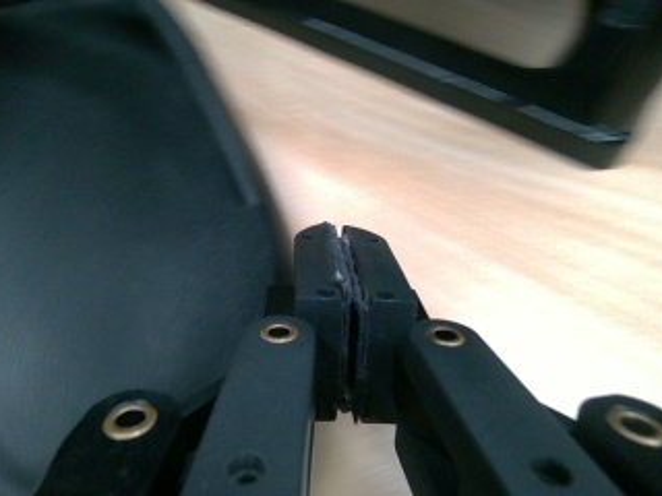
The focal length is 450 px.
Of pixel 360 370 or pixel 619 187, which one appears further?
pixel 619 187

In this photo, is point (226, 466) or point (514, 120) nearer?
point (226, 466)

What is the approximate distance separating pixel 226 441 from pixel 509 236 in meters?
0.126

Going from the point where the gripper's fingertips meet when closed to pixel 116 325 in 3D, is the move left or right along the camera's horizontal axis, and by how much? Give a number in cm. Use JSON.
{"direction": "left", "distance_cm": 5.2}

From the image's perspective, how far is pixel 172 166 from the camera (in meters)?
0.157

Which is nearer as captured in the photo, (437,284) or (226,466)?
(226,466)

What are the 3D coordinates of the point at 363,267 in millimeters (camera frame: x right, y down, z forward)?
(6, 4, 89)

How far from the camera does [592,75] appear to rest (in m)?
0.185

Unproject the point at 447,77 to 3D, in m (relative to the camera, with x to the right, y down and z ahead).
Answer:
(0.047, -0.069, 0.184)

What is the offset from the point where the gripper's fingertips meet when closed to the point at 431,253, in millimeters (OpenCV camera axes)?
(31, -7, 33)

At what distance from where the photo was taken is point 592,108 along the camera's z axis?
0.170 m

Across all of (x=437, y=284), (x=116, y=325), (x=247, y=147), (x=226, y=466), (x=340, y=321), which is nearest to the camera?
(x=226, y=466)

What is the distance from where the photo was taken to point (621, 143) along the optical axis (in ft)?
0.544

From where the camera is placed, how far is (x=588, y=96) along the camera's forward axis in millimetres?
176

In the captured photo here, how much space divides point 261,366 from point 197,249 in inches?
2.83

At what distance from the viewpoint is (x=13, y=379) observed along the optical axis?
93 millimetres

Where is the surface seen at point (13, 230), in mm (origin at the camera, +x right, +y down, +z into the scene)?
(-94, -5, 126)

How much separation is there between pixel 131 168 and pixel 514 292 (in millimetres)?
134

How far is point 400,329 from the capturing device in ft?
0.260

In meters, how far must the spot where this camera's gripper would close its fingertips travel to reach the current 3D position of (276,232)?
0.031

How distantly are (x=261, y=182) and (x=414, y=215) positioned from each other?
5.4 cm

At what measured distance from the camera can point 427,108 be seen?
189mm

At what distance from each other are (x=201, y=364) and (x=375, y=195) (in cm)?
8.6

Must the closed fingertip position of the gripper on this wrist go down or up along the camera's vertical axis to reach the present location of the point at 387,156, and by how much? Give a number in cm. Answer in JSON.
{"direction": "up", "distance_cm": 4.3}

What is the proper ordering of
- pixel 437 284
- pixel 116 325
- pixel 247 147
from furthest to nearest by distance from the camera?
pixel 247 147, pixel 437 284, pixel 116 325

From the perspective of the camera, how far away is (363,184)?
0.161m
